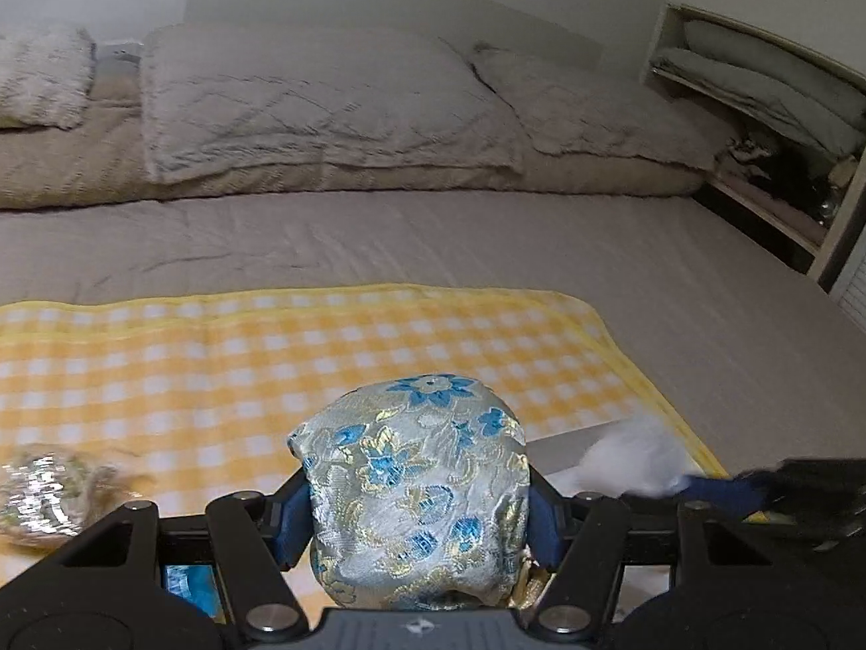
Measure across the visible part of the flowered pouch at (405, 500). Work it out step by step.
Actual span ≈ 5.5 cm
Opposite edges: (313, 518), (528, 477)
Span in pixels = √((528 − 313)² + (518 − 477)²) = 219 px
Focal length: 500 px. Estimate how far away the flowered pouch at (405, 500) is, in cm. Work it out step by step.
Depth = focal length × actual span / span in pixels = 500 × 5.5 / 219 = 12.6 cm
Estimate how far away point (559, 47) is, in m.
1.17
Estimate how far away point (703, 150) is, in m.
1.16
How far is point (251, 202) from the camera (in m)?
0.69
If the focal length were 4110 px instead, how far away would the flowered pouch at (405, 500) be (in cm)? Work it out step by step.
Depth = focal length × actual span / span in pixels = 4110 × 5.5 / 219 = 103.2 cm
